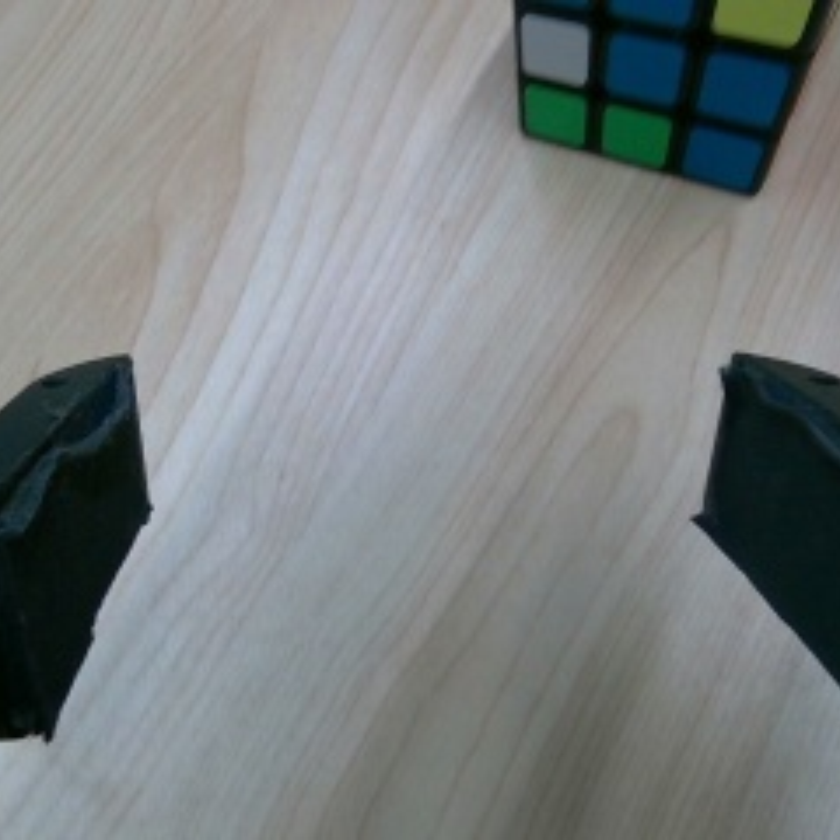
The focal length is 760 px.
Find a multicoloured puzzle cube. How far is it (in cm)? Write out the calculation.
Location: (659, 78)
Edges: (519, 96), (796, 96)
Span in pixels = 796 - 519 = 277 px
Actual span ~ 5.7 cm
Depth = focal length * actual span / span in pixels = 760 * 5.7 / 277 = 15.6 cm
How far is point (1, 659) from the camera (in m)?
0.07
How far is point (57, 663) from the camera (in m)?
0.08
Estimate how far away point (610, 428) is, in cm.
15.3
